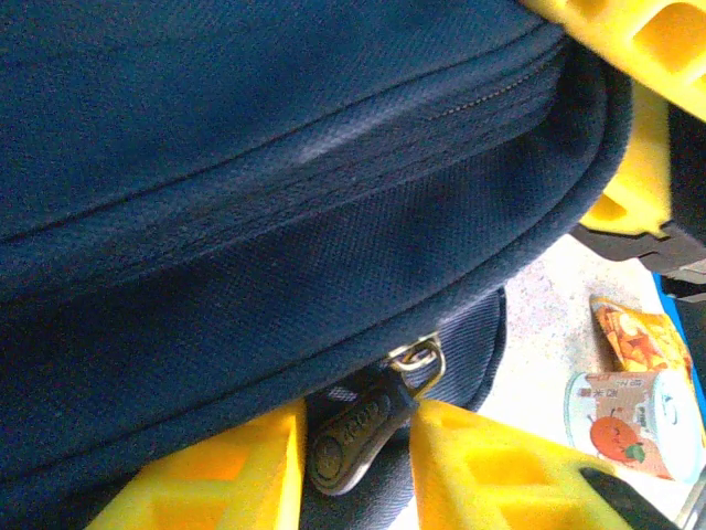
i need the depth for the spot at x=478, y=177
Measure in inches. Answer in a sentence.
It's 3.1 in away.
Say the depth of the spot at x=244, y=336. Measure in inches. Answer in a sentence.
It's about 2.5 in away.
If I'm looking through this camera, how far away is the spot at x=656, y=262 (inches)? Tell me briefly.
Somewhere near 4.5 in.
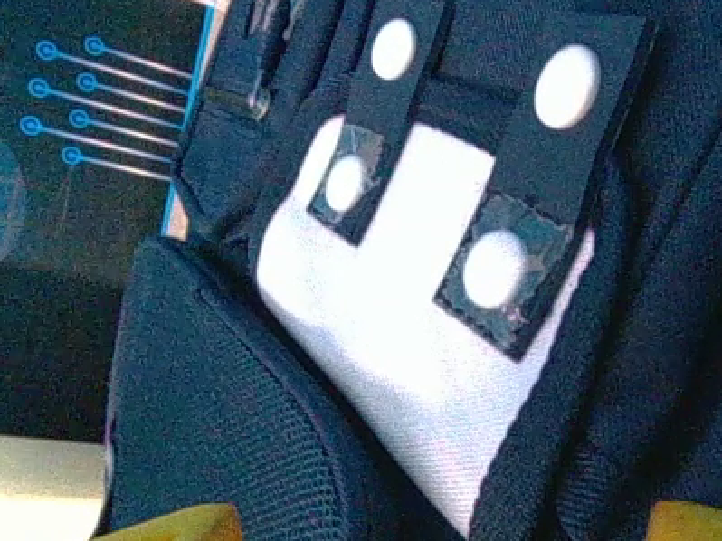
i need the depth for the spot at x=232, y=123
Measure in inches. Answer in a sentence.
It's 9.9 in away.
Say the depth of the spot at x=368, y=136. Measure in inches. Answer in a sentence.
It's about 6.6 in away.
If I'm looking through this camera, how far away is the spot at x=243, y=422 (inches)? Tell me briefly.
Somewhere near 6.2 in.
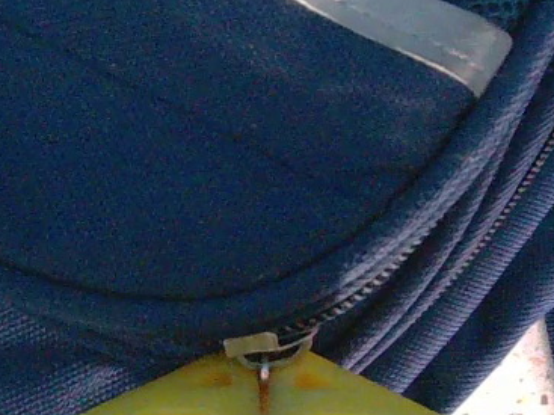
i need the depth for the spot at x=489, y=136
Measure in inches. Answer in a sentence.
It's 2.9 in away.
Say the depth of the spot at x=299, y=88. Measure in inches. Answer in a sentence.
It's about 3.0 in away.
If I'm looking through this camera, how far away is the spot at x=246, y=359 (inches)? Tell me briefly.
Somewhere near 3.4 in.
